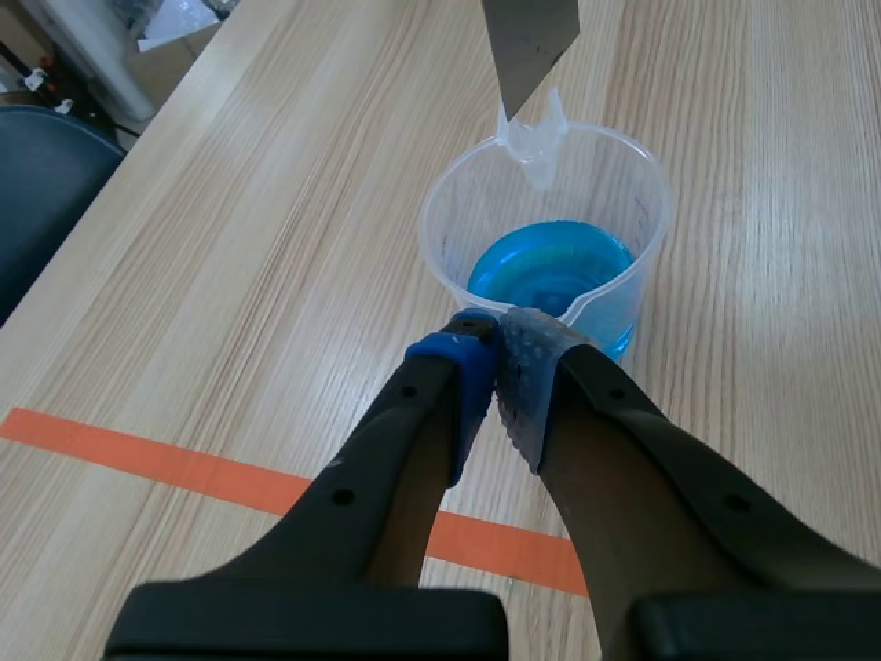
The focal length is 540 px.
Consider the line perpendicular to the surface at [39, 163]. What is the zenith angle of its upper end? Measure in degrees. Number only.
65
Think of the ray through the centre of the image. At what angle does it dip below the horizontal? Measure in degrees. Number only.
54
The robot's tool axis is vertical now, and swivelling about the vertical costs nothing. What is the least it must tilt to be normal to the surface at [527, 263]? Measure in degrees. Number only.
57
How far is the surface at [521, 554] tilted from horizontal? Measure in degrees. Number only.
0
